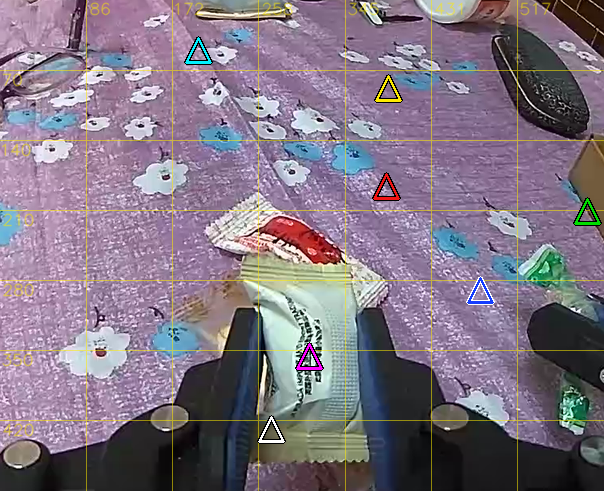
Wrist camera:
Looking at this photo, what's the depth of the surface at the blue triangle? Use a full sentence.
The distance between the lens and the surface at the blue triangle is 22.5 cm.

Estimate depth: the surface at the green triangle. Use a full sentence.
The surface at the green triangle appears at a camera distance of 29.0 cm.

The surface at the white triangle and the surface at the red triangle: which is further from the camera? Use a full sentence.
In terms of distance to the camera, between the surface at the white triangle and the surface at the red triangle the larger belongs to the surface at the red triangle.

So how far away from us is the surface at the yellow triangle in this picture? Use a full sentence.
The surface at the yellow triangle sits 33.7 cm from the camera.

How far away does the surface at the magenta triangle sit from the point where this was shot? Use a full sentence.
The photo places the surface at the magenta triangle at a depth of 11.5 cm.

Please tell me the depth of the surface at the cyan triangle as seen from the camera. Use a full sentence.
From the viewpoint of this photo, the surface at the cyan triangle is 31.2 cm away.

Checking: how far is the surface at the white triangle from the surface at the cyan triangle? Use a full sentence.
Measured point to point, the surface at the white triangle and the surface at the cyan triangle are 27.4 cm apart.

